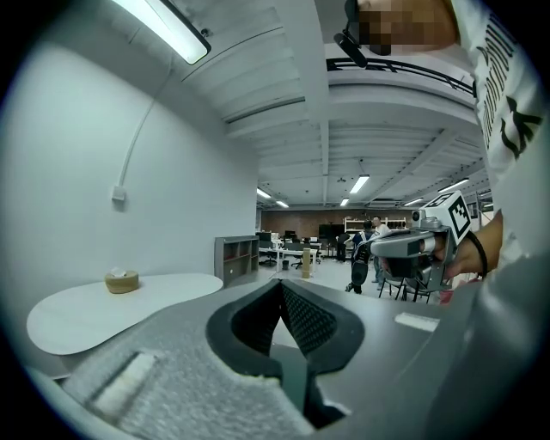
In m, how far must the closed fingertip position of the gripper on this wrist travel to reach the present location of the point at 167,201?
1.24

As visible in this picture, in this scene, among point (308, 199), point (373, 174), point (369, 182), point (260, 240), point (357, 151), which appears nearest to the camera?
point (357, 151)

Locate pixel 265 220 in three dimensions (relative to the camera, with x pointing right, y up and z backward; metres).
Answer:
(-0.370, -0.151, -5.511)

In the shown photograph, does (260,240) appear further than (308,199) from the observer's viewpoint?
No

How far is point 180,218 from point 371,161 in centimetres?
336.1

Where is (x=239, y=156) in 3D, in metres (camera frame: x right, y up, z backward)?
(-0.547, 0.932, -1.877)

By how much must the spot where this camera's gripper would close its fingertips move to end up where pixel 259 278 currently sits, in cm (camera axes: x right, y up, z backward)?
(-23.5, -85.5, -167.9)

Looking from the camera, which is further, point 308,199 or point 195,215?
point 308,199

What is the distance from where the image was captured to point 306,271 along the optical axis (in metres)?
3.57

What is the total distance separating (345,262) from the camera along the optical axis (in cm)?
477.9

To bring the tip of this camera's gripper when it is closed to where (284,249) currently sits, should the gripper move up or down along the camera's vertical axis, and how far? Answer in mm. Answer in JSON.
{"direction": "down", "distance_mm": 995}

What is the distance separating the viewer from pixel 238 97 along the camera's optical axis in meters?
1.14

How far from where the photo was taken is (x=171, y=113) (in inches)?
32.17

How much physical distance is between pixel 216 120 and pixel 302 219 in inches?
174.81

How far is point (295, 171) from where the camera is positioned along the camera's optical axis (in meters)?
3.09

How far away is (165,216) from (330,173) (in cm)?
321.1

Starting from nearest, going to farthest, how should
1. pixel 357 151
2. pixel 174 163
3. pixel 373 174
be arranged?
pixel 174 163 → pixel 357 151 → pixel 373 174

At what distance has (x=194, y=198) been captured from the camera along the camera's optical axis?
1.20 m

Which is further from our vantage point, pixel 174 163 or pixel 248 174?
pixel 248 174

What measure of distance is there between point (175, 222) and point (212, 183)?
24.55 inches

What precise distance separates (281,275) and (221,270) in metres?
2.76

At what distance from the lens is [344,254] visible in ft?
15.52

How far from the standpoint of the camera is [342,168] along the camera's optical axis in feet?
8.81

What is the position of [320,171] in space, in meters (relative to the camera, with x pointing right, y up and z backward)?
(1.119, 1.101, -2.958)

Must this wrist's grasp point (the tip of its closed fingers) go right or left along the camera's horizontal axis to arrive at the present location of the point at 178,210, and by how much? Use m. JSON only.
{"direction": "left", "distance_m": 0.884}

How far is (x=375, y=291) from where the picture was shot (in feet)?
7.57

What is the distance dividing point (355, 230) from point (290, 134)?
4.37 m
